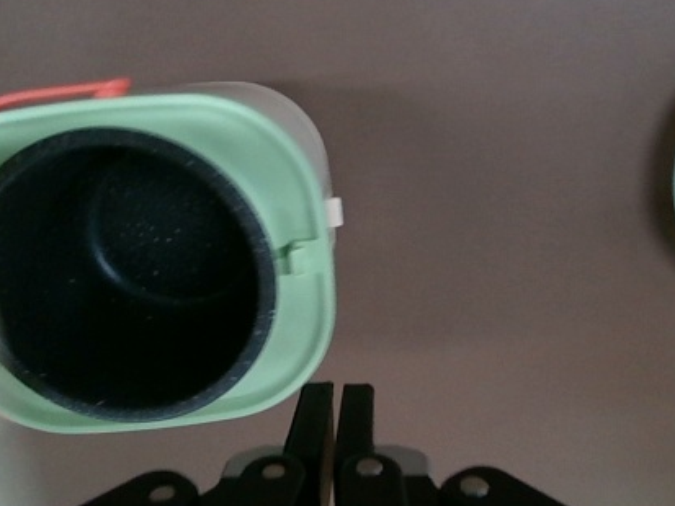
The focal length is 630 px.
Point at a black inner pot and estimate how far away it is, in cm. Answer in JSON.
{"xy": [123, 258], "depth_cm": 37.0}
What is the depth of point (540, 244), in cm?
46.4
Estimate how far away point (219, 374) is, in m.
0.278
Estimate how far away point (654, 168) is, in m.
0.454
